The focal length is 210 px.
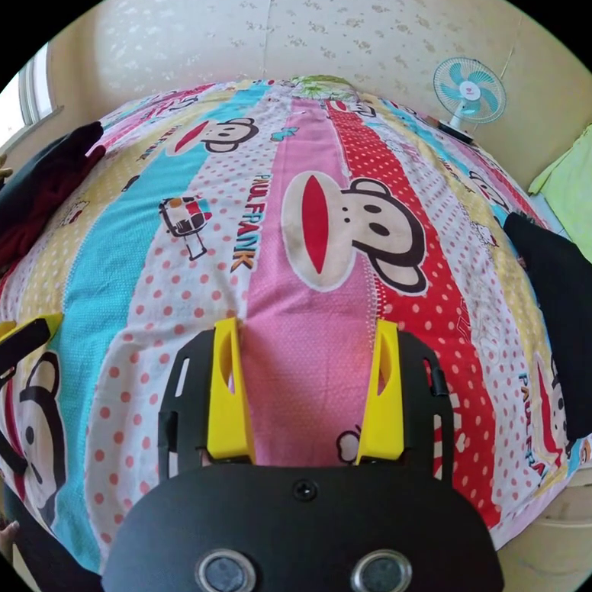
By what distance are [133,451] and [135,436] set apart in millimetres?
11

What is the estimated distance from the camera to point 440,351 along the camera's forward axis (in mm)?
148

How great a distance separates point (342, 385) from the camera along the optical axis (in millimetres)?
142

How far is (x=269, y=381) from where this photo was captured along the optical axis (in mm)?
140

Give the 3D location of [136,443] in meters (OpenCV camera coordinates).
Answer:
(-0.115, 0.099, 0.103)

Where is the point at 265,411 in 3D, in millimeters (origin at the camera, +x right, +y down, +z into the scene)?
(-21, 76, 129)

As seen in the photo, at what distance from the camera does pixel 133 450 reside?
100 mm

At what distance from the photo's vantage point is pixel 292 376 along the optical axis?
0.143 meters

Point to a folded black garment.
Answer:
[567, 329]

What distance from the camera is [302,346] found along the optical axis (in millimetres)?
154

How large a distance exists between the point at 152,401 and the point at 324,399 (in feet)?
0.399

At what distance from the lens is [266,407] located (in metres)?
0.130

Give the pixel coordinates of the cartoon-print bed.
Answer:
[167,287]

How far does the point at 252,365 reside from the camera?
0.145 m
